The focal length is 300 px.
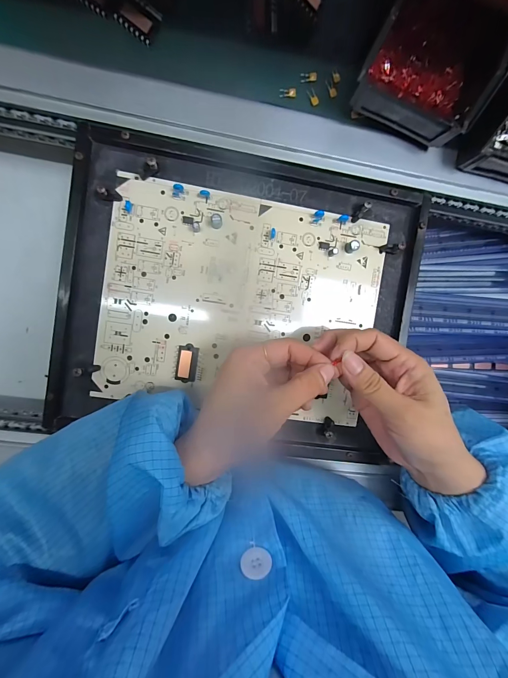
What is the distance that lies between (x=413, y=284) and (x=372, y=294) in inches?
1.58

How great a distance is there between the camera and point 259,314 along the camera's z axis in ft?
0.96

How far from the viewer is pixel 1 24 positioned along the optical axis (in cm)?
24.5

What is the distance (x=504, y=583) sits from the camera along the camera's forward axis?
23.6 cm

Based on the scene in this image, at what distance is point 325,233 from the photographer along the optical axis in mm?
293

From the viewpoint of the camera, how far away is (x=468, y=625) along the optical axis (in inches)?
6.79

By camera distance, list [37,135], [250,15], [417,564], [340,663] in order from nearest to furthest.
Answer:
[340,663] < [417,564] < [250,15] < [37,135]

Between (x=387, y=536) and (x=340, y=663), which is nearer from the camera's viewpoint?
(x=340, y=663)

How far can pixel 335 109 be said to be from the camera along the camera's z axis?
11.16 inches

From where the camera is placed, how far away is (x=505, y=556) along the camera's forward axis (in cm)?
22.9

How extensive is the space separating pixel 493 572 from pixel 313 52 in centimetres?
47.6

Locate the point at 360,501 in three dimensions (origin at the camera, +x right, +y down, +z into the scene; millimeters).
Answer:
(87, 133, 244)

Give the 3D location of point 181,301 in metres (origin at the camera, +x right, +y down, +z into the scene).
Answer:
(-0.069, -0.036, 0.283)

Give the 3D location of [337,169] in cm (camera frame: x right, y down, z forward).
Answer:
(8.1, -16.5, 29.0)

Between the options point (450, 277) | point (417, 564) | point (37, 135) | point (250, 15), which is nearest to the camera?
point (417, 564)

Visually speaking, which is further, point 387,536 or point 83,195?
point 83,195

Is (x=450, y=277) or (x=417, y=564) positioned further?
(x=450, y=277)

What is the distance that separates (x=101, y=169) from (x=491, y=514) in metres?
0.42

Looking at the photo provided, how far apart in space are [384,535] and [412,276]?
0.23 metres

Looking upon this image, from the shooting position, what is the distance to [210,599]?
175 millimetres

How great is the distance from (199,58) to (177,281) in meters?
0.20

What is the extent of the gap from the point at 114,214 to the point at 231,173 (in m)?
0.12

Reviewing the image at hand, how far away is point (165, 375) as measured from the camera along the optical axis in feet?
0.94
